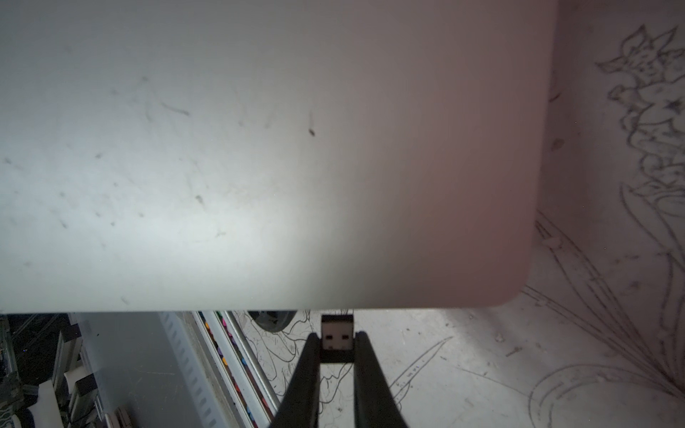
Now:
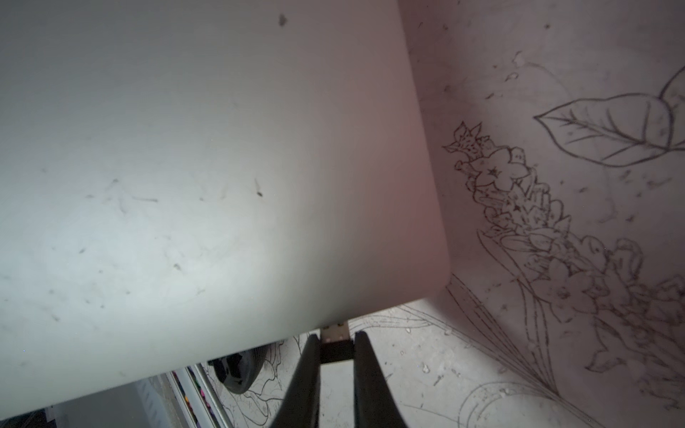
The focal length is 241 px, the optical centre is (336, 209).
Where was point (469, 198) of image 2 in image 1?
[621, 140]
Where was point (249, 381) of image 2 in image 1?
[286, 322]
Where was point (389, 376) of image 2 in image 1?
[448, 338]
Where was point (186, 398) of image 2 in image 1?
[206, 324]
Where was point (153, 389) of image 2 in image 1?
[172, 312]
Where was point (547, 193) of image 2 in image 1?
out of view
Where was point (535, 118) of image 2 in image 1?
out of view
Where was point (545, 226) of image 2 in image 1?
out of view
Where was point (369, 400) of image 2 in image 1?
on the gripper
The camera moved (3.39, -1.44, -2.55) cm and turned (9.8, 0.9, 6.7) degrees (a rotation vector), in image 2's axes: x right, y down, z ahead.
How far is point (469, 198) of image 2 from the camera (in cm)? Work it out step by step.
Match in image 1: (621, 140)
Lens distortion: small
Corrected for the turn = (621, 140) rotated by (-9.8, -0.9, -6.7) degrees = (593, 153)
Shift in x = 593 − 469 = 124 px
Pixels from centre = 593 − 336 = 257 px
Depth = (focal length × move right − pixels from centre × move ahead) ÷ shift = (241 × 3.39 − 257 × (-2.55)) ÷ 124 = (816.99 − (-655.35)) ÷ 124 = 1472.34 ÷ 124 = 11.9 cm
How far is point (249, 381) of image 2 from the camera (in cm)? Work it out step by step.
Match in image 1: (286, 322)
Lens distortion: small, but non-square pixels can throw off triangulation
Depth ≈ 16.0 cm
